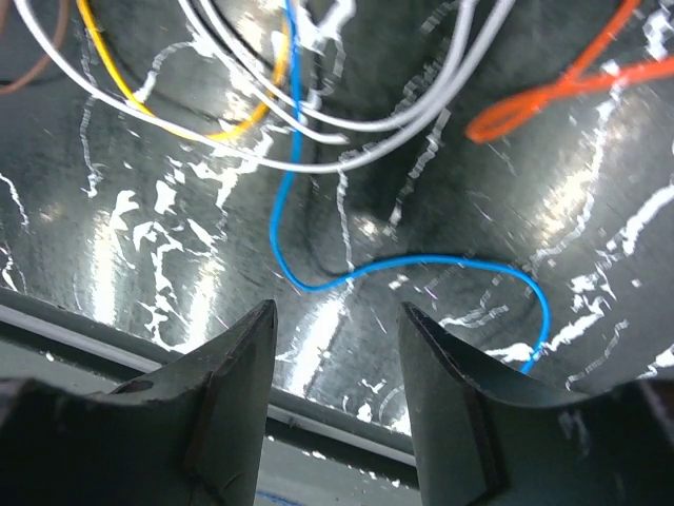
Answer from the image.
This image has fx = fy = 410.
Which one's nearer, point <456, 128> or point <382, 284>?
point <456, 128>
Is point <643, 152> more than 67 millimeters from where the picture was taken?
Yes.
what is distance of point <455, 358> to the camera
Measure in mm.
92
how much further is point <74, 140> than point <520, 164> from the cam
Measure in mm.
22
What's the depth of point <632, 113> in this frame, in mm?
122
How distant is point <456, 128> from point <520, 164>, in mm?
25
